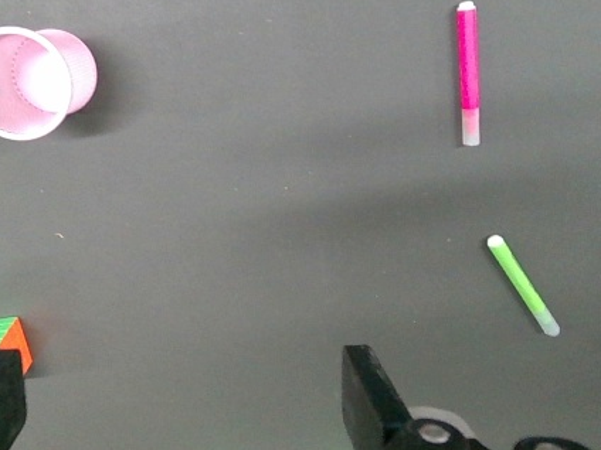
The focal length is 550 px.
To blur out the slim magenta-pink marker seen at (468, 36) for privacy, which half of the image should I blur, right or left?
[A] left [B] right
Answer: B
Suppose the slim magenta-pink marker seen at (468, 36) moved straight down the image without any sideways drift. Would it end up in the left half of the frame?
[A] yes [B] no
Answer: B
